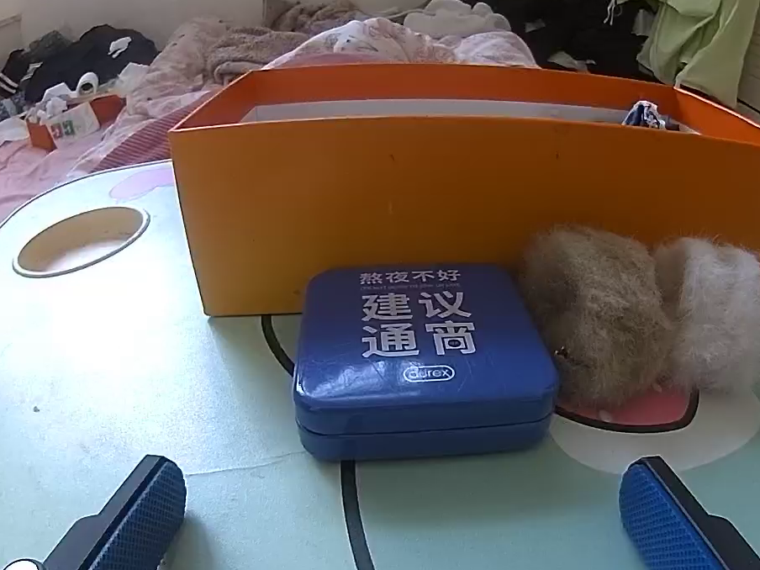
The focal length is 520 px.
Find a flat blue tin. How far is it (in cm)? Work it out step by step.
Pixel: (419, 357)
Edges: (295, 367), (549, 356)
Apparent size = sqrt((549 - 295)^2 + (367 - 356)^2) = 254 px
Real size ≈ 6.9 cm
Depth = focal length * real size / apparent size = 520 * 6.9 / 254 = 14.1 cm
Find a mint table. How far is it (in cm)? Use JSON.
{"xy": [66, 424], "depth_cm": 14.8}
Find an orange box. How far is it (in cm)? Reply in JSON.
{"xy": [486, 196], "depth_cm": 16.8}
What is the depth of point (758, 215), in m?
0.173
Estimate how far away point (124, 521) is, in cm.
8.8
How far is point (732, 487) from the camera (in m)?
0.126
